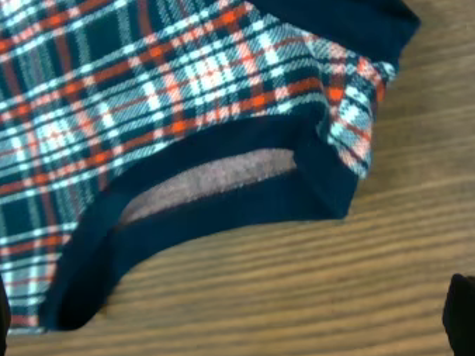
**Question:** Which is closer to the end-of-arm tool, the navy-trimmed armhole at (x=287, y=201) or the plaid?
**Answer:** navy-trimmed armhole

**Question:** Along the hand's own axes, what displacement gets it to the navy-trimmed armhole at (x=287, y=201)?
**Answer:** right: 22 mm, down: 47 mm and forward: 105 mm

